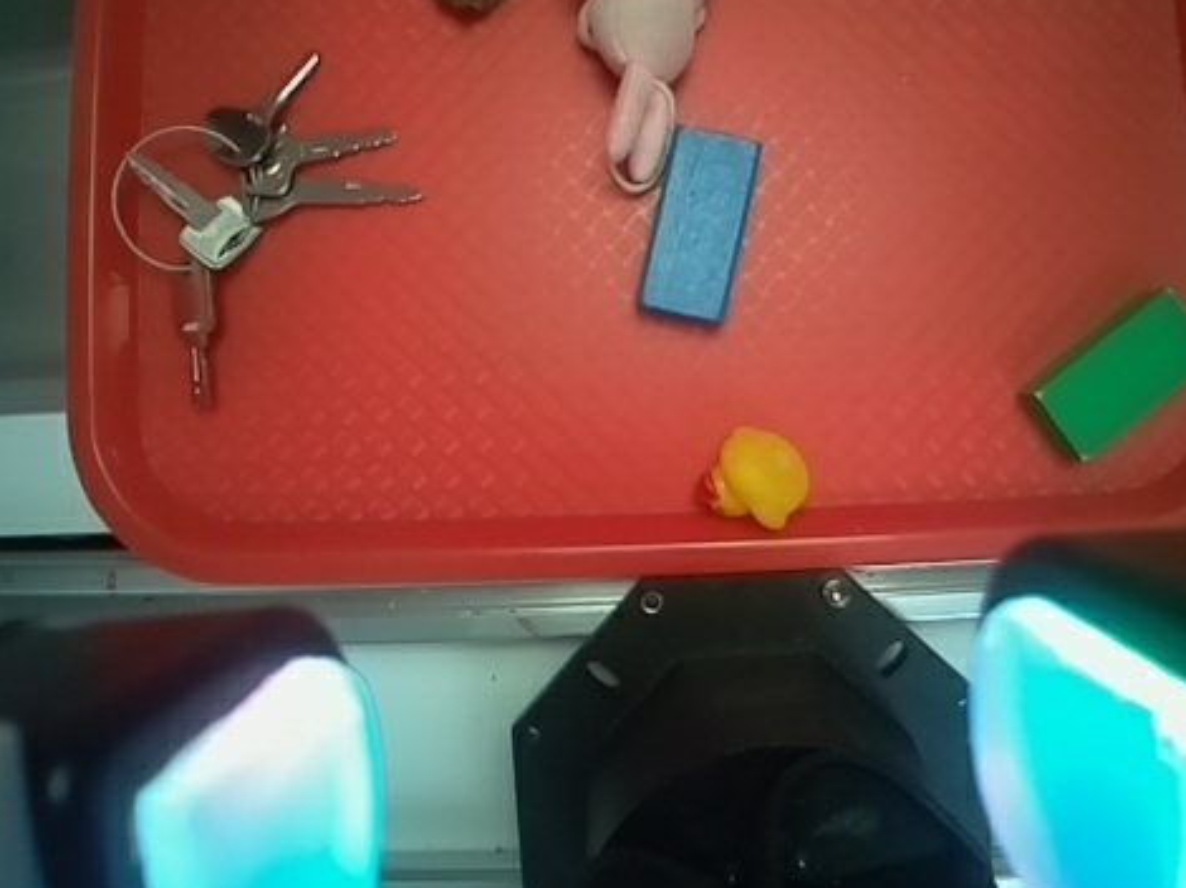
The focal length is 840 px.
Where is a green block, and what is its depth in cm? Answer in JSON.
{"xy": [1121, 374], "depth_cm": 27.2}
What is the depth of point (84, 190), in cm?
26.0
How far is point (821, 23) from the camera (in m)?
0.287
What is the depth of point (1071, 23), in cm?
29.1
